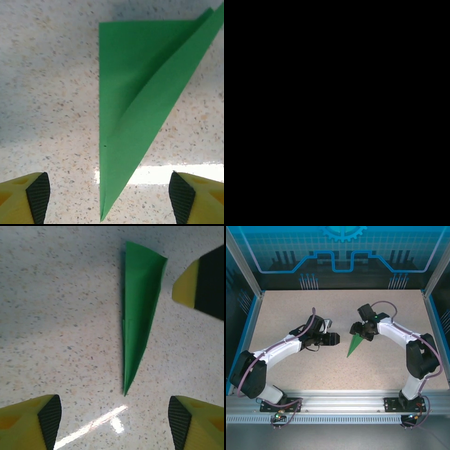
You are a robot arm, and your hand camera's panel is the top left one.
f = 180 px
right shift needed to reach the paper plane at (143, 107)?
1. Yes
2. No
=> 1
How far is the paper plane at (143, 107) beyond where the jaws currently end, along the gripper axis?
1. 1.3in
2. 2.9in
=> 2
